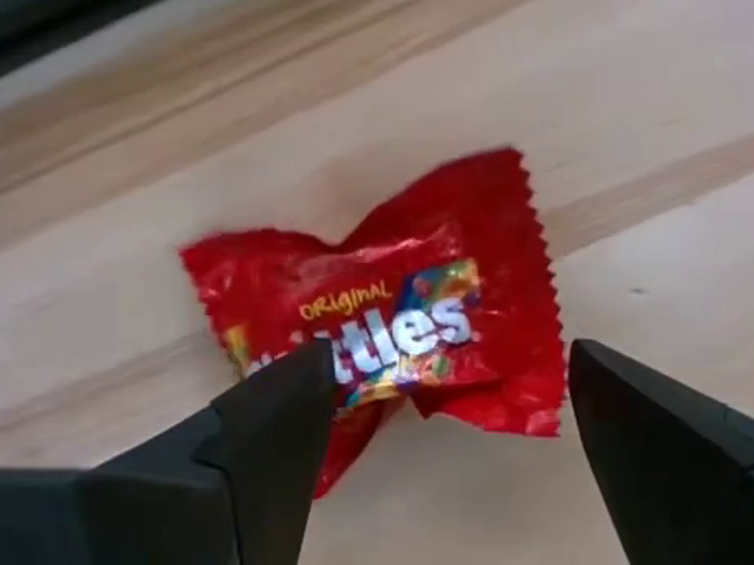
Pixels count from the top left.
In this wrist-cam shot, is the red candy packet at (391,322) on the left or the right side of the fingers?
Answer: From what I can see, left.
